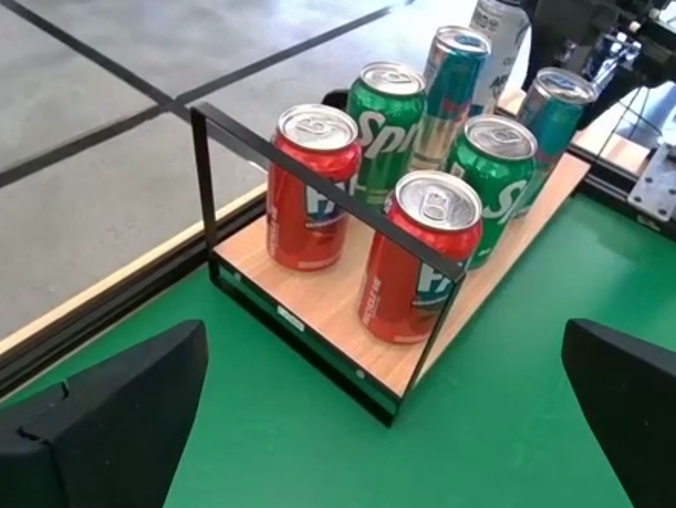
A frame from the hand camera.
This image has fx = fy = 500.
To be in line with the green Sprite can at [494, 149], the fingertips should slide 0.100 meters right.
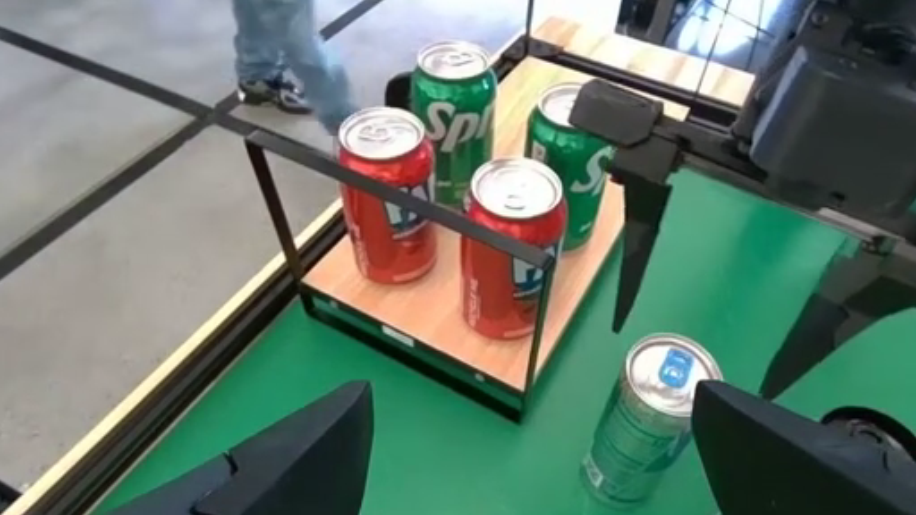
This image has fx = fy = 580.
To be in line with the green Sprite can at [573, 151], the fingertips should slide 0.052 meters right.
